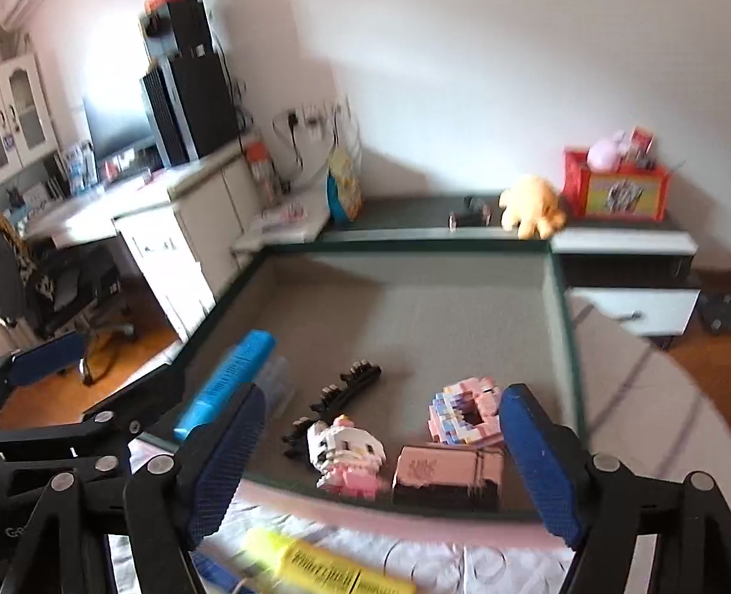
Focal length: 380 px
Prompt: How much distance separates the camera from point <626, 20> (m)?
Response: Approx. 0.706 m.

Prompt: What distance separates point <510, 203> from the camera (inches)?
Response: Approx. 38.5 in.

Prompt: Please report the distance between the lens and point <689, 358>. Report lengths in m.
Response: Approx. 0.900 m.

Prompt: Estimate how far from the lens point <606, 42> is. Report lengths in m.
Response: Approx. 0.781 m.

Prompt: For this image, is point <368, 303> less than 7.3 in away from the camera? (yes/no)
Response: No.

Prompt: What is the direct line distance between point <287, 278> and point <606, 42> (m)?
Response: Approx. 1.200 m.

